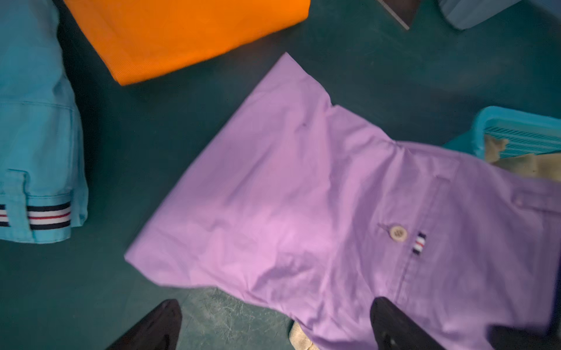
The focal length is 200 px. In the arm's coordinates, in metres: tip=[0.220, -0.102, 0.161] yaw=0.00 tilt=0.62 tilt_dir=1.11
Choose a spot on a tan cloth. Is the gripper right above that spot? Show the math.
Tan cloth: pixel (297, 336)
Going straight down, the gripper lands at: (243, 238)
Offset right in the picture ~ 0.067 m
Offset up in the picture ~ -0.116 m
Picture right, in the arm's axes = (cos(yaw), sin(yaw)) = (cos(0.00), sin(0.00)) = (1.000, 0.000)
Picture up, in the arm's axes = (-sin(yaw), cos(yaw)) = (0.000, 1.000)
Move = offset right * picture right + offset up * picture up = 0.067 * (1.000, 0.000) + (-0.116) * (0.000, 1.000) = (0.067, -0.116) m
Goal = tip + move = (0.220, -0.102) + (0.067, -0.116) = (0.287, -0.218) m
Distance to move = sqrt(0.067**2 + (-0.116)**2) = 0.134 m
Lined up (within 0.02 m)? 0.134 >= 0.02, so no
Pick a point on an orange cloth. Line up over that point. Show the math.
Orange cloth: pixel (149, 38)
Going straight down, the gripper lands at: (243, 238)
Offset right in the picture ~ -0.093 m
Offset up in the picture ~ 0.187 m
Picture right, in the arm's axes = (cos(yaw), sin(yaw)) = (cos(0.00), sin(0.00)) = (1.000, 0.000)
Picture up, in the arm's axes = (-sin(yaw), cos(yaw)) = (0.000, 1.000)
Move = offset right * picture right + offset up * picture up = -0.093 * (1.000, 0.000) + 0.187 * (0.000, 1.000) = (-0.093, 0.187) m
Goal = tip + move = (0.220, -0.102) + (-0.093, 0.187) = (0.127, 0.085) m
Distance to move = sqrt((-0.093)**2 + 0.187**2) = 0.209 m
Lined up before moving (within 0.02 m)? 0.209 >= 0.02, so no
